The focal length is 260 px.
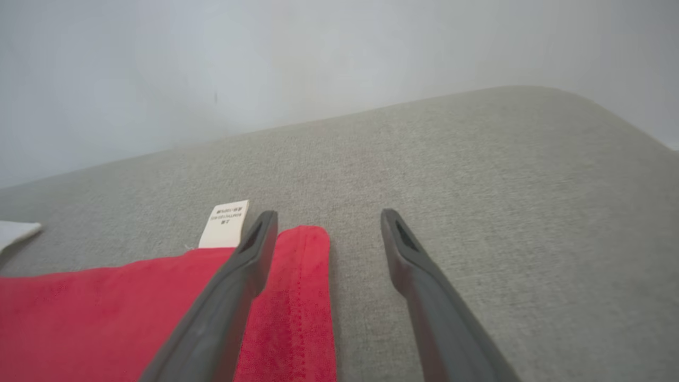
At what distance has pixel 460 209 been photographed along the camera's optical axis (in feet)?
0.486

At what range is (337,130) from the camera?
22.8 cm

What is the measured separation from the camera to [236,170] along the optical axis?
19.9 cm

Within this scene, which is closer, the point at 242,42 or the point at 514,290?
the point at 514,290

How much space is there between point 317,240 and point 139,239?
0.116 m

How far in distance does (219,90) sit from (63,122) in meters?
0.276

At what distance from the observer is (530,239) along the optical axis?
0.130m

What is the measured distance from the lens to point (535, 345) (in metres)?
0.098

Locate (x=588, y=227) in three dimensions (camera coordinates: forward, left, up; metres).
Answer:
(0.132, -0.132, -0.019)

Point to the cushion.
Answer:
(301,304)

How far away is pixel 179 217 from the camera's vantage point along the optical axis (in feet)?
0.550

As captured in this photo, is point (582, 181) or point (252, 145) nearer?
point (582, 181)

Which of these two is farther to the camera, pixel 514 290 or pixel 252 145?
pixel 252 145

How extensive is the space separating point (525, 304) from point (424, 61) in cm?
34.8

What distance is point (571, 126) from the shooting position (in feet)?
0.664

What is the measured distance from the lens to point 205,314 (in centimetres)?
6.4

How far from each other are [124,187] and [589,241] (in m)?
0.305

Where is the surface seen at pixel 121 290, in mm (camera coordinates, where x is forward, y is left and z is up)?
(136, 115, -53)
